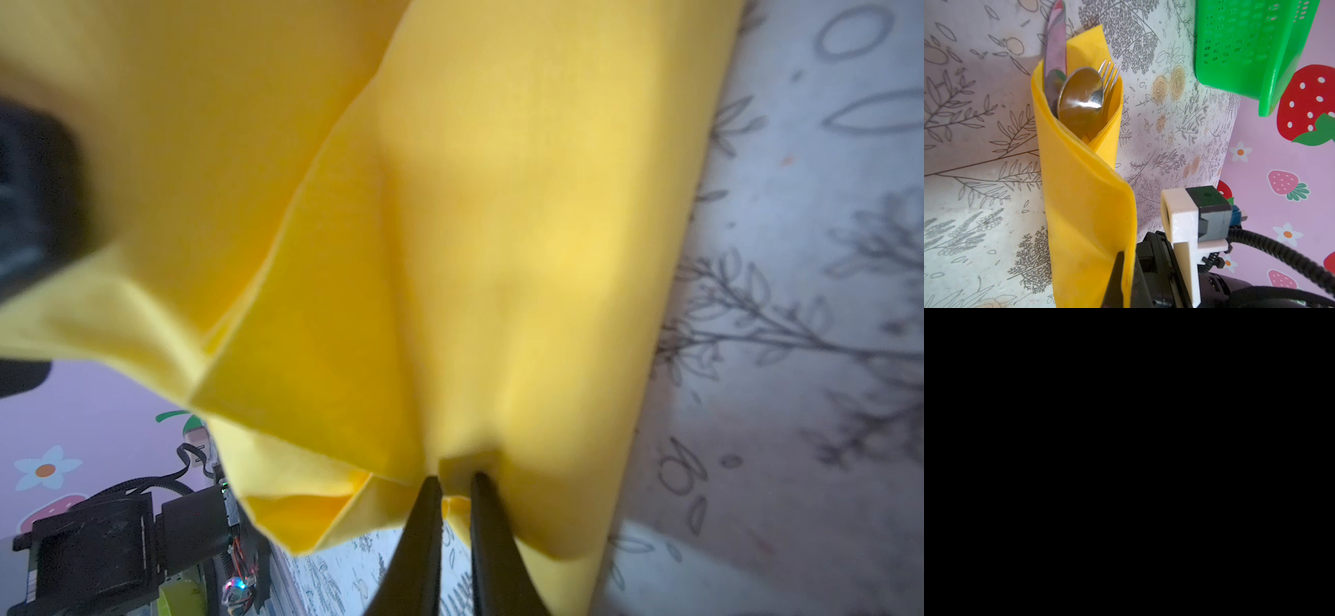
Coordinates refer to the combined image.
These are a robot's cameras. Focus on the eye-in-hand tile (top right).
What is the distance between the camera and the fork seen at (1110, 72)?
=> roughly 14.2 centimetres
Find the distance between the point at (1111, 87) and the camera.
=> roughly 14.3 centimetres
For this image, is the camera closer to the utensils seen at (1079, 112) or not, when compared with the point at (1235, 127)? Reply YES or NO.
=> YES
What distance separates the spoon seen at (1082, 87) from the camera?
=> roughly 11.5 centimetres
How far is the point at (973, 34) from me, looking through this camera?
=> roughly 8.4 centimetres
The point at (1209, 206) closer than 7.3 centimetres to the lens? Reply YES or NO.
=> NO
